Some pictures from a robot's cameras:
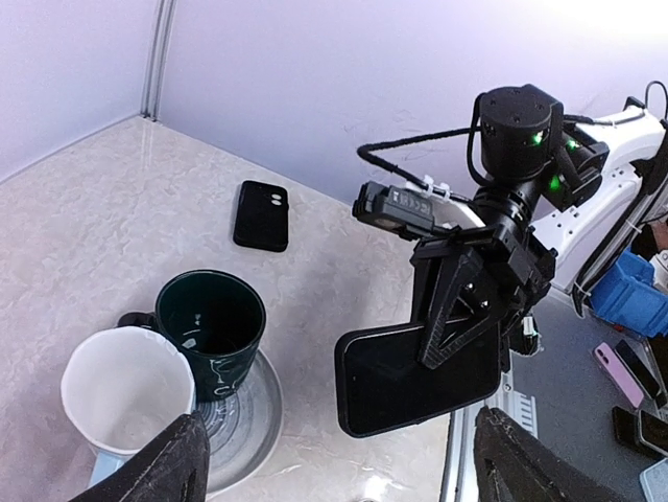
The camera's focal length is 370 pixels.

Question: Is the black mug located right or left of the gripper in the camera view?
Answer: left

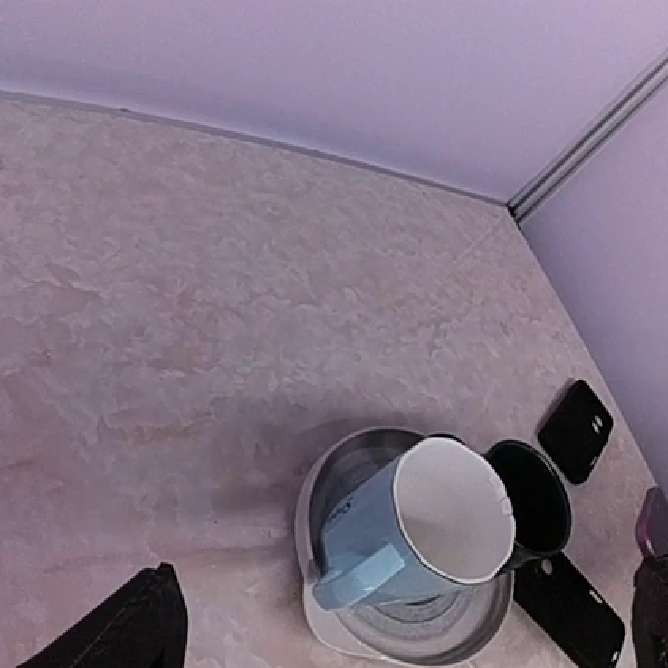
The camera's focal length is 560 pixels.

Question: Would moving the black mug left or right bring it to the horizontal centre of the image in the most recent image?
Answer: left

